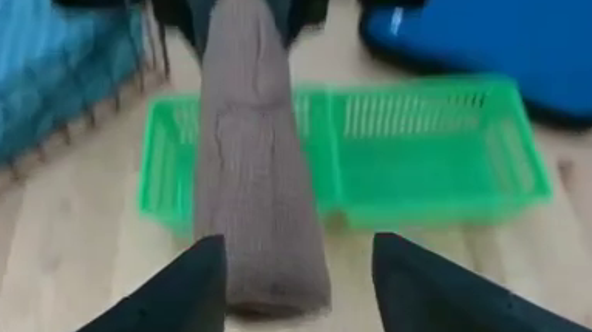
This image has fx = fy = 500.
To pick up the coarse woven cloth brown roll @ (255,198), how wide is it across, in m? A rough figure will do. I'd estimate 0.03 m.
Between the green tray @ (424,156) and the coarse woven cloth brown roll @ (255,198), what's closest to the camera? The coarse woven cloth brown roll is closer to the camera.
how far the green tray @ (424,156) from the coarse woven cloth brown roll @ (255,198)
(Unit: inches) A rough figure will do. I'd say 14 in.
